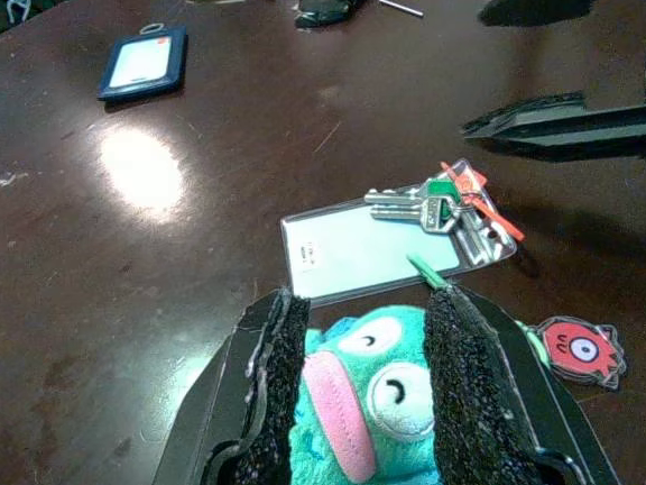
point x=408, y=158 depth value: 0.268 m.
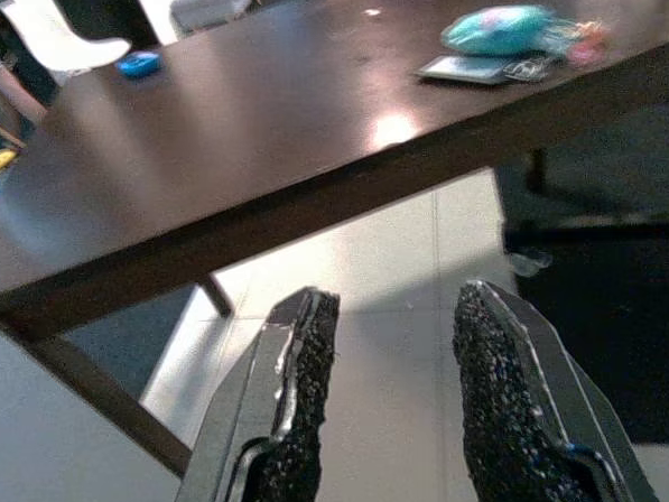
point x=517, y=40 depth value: 0.443 m.
